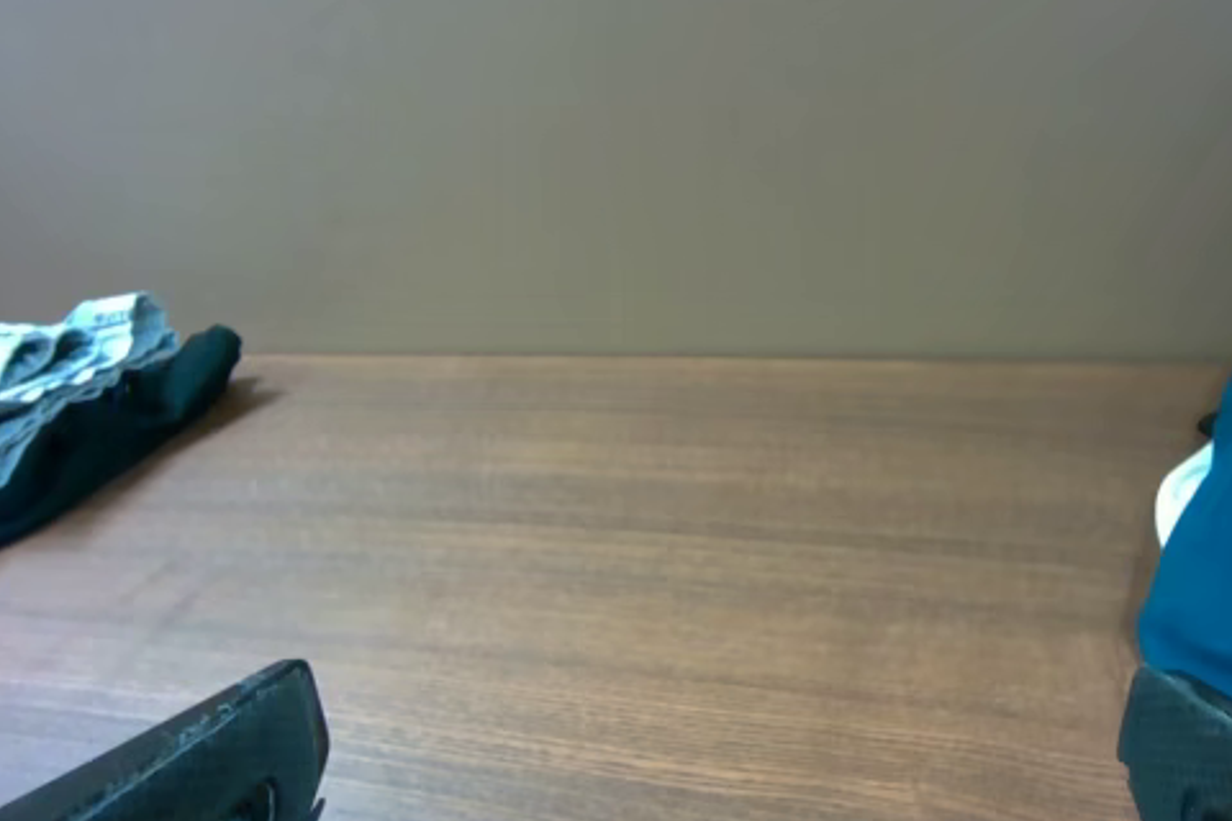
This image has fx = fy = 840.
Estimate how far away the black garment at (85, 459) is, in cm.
52.2
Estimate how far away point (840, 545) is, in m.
0.42
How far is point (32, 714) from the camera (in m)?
0.36
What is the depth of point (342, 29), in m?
0.58
